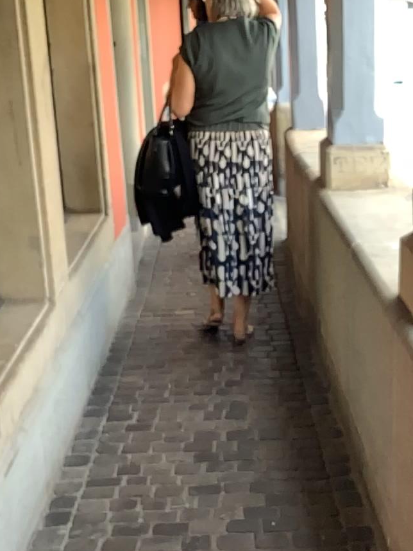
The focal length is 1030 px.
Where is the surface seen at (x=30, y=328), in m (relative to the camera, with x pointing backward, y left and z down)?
(-3.42, 0.57, 0.17)

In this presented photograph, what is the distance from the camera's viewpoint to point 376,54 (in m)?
4.35

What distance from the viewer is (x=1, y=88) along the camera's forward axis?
341cm

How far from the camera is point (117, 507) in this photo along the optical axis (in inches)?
124

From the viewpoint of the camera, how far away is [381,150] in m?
4.36

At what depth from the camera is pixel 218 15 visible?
4.43 m

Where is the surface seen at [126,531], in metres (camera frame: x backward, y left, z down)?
(-2.99, 0.23, 0.74)

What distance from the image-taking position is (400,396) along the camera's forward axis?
2.44 meters

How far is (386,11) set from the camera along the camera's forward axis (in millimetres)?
4272

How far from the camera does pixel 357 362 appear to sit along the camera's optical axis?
3216 mm

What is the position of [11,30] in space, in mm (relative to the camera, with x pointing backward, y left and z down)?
(-3381, 617, -777)

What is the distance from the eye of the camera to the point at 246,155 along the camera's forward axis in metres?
4.51

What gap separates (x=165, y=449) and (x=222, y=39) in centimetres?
182
